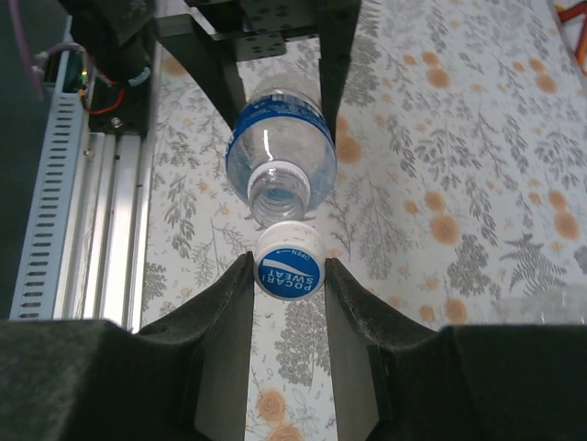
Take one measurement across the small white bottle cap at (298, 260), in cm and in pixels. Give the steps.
Physical size: about 2.7 cm
Opposite edges: (254, 260), (325, 260)
Size in the image = 325 - 254 = 71 px
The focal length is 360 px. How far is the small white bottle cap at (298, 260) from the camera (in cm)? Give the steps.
Depth = focal length * physical size / size in the image = 360 * 2.7 / 71 = 13.7 cm
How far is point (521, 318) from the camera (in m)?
0.456
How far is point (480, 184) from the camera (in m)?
0.519
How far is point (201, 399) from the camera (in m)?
0.031
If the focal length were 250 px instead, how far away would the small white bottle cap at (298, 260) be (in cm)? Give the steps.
Depth = focal length * physical size / size in the image = 250 * 2.7 / 71 = 9.5 cm
